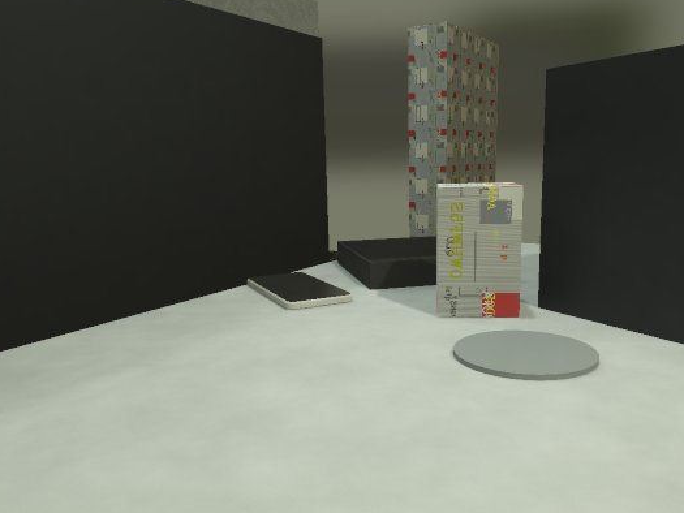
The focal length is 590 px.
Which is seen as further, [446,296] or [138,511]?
[446,296]

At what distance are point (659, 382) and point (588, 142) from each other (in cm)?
22.0

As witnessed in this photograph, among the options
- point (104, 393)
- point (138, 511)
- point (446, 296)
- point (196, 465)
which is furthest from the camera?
point (446, 296)

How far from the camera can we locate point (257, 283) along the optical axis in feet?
2.233

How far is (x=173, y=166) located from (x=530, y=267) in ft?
1.733

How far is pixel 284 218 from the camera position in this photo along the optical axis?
1104mm

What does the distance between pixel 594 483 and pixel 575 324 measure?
26.6cm

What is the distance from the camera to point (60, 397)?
0.379m

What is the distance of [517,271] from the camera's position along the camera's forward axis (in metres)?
0.525

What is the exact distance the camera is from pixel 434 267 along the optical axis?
67.6cm

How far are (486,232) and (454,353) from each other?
13.7 cm

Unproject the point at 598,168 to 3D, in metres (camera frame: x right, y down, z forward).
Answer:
(0.216, -0.074, 0.493)

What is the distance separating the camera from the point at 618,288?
1.597 feet

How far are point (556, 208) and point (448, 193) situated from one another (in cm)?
10.3

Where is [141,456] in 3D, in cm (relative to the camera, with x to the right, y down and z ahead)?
(-10.1, 10.1, 29.8)

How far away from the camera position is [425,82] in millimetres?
2466

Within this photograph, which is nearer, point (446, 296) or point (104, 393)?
point (104, 393)

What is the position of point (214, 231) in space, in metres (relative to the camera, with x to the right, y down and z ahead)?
(-0.204, -0.040, 0.958)

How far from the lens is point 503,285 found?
528 mm

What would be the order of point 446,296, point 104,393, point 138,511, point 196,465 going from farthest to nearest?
point 446,296 → point 104,393 → point 196,465 → point 138,511

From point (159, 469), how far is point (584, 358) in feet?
0.938

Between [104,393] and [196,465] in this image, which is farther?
[104,393]

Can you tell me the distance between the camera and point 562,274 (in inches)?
21.11
